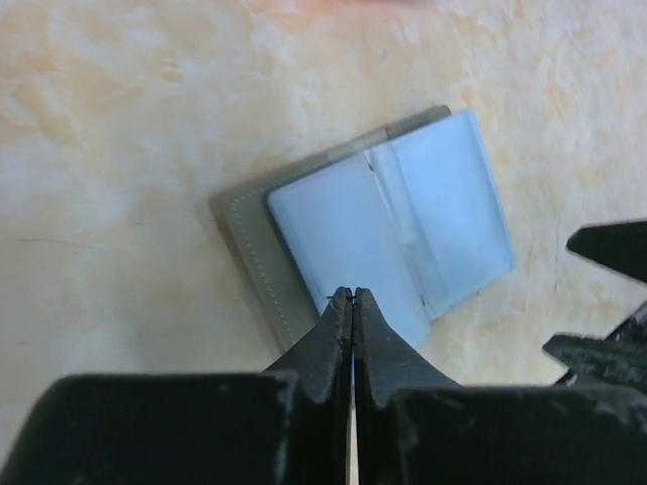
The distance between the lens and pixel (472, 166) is 25.1 cm.
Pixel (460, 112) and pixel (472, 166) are 3.2 cm apart.
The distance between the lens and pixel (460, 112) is 24.3 cm.
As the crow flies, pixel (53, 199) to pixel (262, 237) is 7.2 cm.
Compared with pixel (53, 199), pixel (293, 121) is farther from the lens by 5.3 cm.
